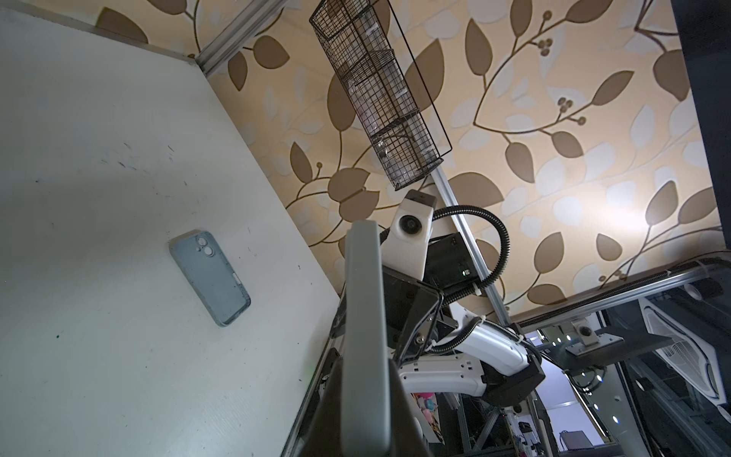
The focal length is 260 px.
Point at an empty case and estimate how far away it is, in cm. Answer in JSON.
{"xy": [210, 276], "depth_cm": 42.7}
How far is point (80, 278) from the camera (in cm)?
29.1
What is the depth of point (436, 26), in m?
0.577
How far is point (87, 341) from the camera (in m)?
0.276
